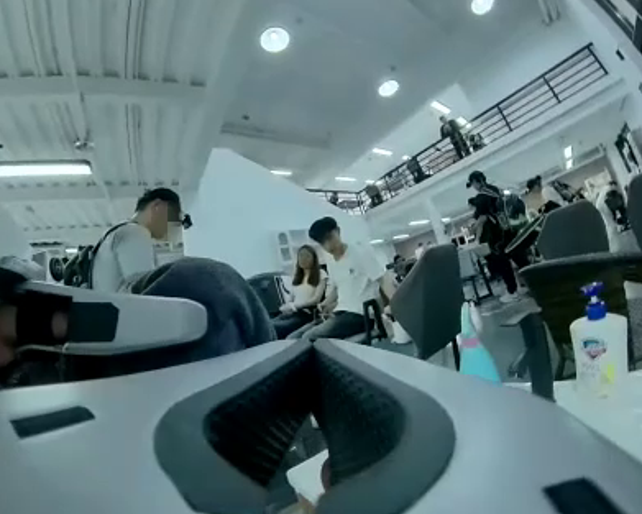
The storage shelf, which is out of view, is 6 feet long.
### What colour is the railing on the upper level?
Black

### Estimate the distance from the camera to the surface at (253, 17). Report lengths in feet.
3.4ft

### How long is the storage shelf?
The storage shelf is 6 feet long.

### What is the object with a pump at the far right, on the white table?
It is a pump bottle, likely of hand soap.

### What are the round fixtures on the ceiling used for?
Lighting the room

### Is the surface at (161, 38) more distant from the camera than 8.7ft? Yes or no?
no

